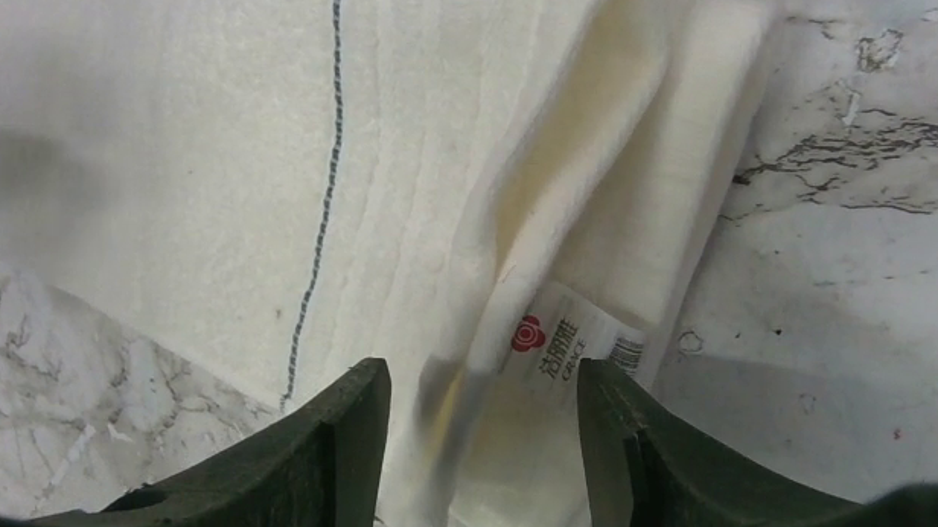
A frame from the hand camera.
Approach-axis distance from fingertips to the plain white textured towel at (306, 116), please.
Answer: 7.2 cm
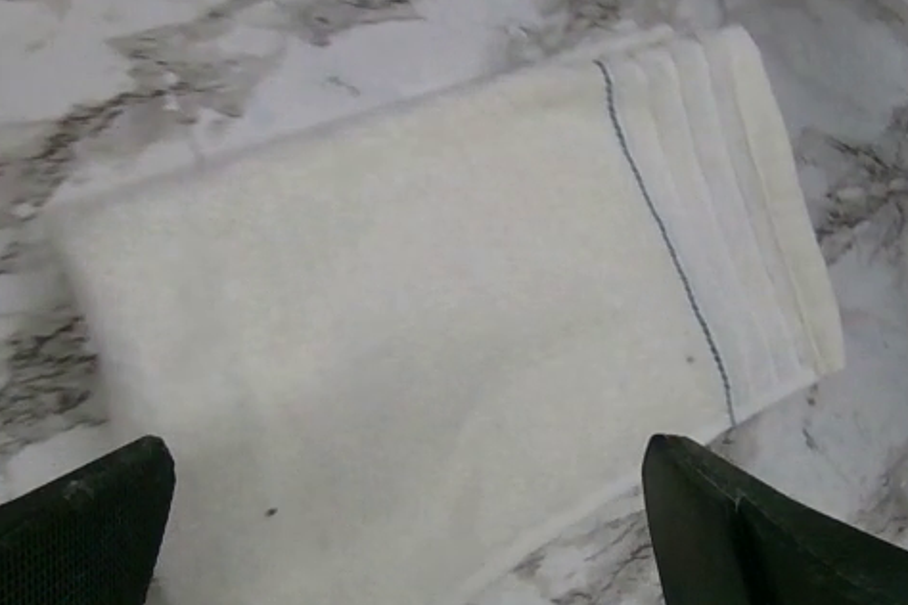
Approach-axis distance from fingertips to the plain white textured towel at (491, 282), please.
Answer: 12.4 cm
